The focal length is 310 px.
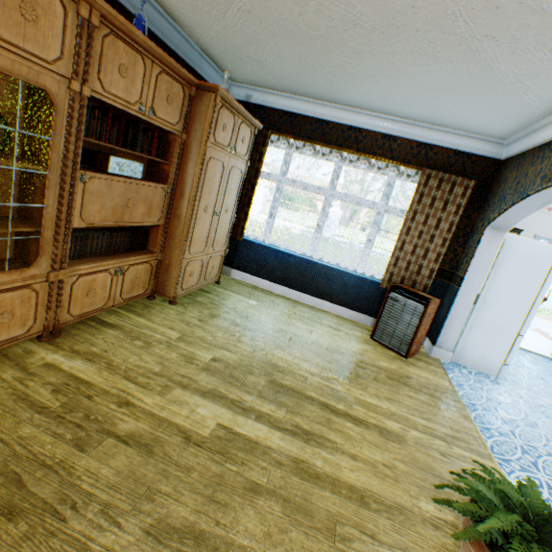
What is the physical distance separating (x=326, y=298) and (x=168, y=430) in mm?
3692

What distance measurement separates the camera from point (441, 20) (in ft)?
7.31

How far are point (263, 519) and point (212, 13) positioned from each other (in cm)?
424

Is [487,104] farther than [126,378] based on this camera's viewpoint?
Yes

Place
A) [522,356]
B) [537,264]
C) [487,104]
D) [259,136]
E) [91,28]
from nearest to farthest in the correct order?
[91,28]
[487,104]
[537,264]
[259,136]
[522,356]

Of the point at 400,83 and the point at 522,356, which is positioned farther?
the point at 522,356

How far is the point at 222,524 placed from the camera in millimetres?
1615

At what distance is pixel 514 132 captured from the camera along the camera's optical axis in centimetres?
381

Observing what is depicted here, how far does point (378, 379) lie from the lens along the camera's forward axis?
11.6ft

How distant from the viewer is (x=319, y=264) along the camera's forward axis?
208 inches

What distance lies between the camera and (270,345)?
3.62 meters

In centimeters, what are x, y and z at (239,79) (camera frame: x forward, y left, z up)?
(475, 57, 308)

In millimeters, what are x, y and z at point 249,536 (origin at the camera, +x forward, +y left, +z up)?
(1598, 137, -1328)

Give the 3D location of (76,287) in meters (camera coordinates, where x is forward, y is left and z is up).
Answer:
(2.75, 1.77, -0.10)

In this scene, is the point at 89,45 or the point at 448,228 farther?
the point at 448,228

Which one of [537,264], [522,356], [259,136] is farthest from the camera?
[522,356]

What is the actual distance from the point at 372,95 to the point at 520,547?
4.35m

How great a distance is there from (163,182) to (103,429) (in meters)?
2.61

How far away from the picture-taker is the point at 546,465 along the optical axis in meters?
2.86

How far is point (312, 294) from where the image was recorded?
5.40m

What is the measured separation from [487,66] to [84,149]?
3.58 metres

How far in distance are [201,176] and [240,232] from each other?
1950 millimetres

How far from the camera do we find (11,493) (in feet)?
4.89
